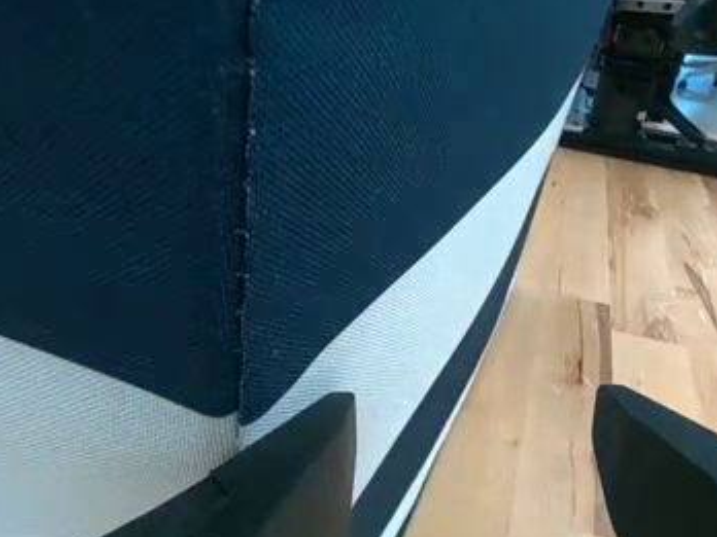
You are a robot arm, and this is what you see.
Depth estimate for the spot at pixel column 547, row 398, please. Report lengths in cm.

32.3 cm

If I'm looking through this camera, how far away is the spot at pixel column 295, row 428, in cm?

8.6 cm

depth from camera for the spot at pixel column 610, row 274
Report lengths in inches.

17.0 in

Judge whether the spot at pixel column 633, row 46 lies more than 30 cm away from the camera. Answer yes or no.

yes

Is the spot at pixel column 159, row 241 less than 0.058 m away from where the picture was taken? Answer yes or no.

no

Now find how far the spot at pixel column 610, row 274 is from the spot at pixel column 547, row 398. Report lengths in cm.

14.6 cm

